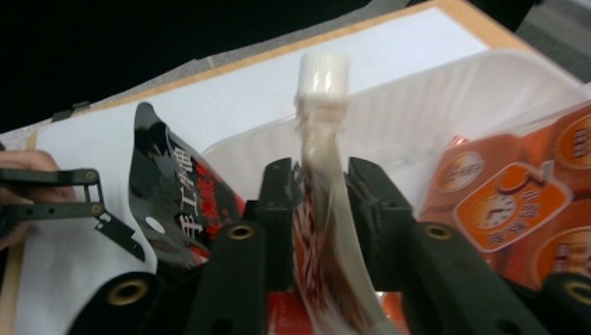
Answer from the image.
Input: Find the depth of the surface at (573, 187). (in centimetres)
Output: It's 14.0 centimetres away.
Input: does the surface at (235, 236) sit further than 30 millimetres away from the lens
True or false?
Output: True
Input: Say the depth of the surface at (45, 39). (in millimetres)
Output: Approximately 689 millimetres.
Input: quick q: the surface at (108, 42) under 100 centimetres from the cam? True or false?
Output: True
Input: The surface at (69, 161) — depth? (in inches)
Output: Depth: 11.9 inches.
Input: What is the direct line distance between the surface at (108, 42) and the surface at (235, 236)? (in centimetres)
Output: About 91.4 centimetres.
